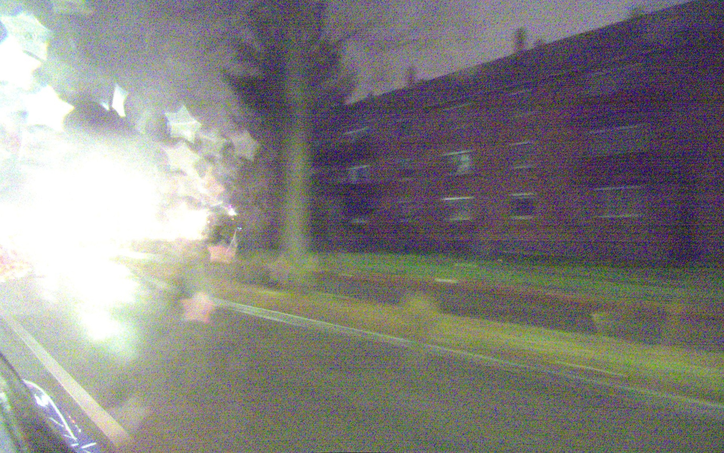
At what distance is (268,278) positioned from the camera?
466 inches

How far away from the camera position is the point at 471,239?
22.5 m

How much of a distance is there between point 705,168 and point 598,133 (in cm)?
431

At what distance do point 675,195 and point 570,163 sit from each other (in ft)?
14.5

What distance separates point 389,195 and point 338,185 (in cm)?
478

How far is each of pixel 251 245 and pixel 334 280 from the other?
9.33 m

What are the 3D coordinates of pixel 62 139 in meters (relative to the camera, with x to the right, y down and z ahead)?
(-14.59, -4.11, 18.65)

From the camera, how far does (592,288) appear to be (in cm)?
743

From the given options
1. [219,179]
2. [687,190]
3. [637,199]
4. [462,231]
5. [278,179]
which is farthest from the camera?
[219,179]

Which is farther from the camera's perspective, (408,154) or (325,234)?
(408,154)

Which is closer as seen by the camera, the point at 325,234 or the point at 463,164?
the point at 325,234

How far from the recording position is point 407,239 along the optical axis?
25579 millimetres

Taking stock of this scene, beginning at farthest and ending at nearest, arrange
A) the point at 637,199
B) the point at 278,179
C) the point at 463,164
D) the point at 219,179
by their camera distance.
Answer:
the point at 463,164 → the point at 219,179 → the point at 278,179 → the point at 637,199

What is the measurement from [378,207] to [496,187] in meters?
8.48

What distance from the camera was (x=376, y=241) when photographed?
2728cm

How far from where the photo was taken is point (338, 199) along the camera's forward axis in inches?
886

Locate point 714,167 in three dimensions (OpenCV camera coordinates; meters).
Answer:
(14.80, -2.32, 15.57)

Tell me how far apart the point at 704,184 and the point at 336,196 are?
56.5 feet

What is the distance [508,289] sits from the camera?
8232 millimetres

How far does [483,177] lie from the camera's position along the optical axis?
22042 mm

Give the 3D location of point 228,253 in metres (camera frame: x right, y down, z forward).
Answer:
(-5.94, 1.28, 17.49)

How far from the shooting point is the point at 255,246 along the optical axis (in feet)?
59.8

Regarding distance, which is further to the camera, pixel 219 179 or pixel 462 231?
pixel 219 179
